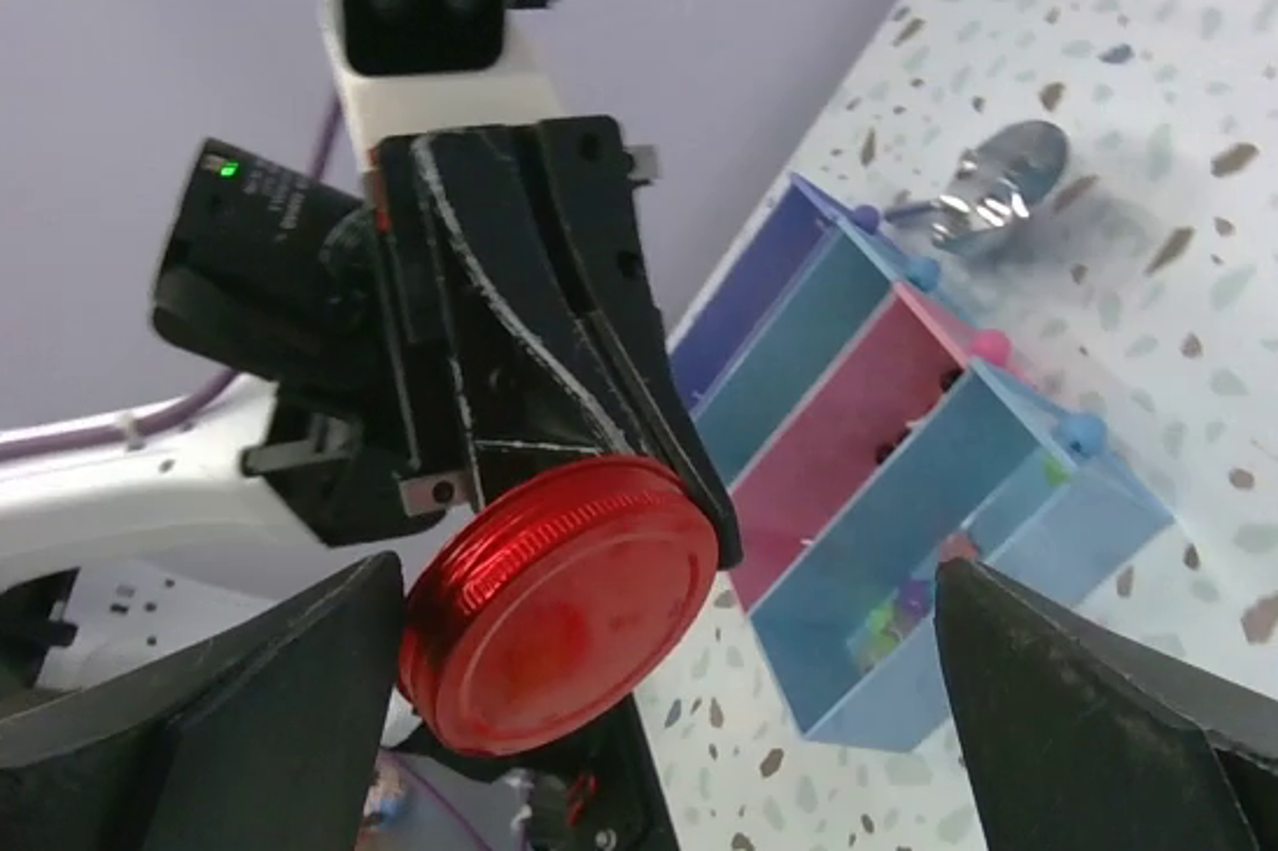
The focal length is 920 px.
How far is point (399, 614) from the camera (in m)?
0.144
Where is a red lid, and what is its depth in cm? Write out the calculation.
Location: (553, 602)
Opposite edges: (426, 720), (682, 485)
Size in the image = √((682 − 426)² + (720 − 485)²) = 348 px
Real size ≈ 5.7 cm
Distance from the camera = focal length × real size / size in the image = 920 × 5.7 / 348 = 15.1 cm
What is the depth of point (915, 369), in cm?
47.5
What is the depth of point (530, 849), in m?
0.670
